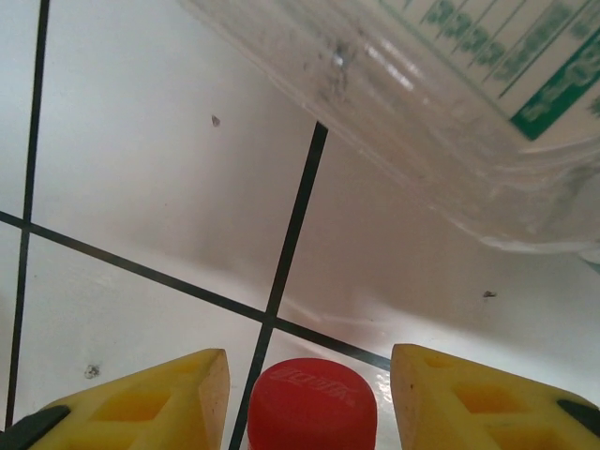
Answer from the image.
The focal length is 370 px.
[INFO] distance, fingertips to the cap at <311, 403>: 1.2cm.
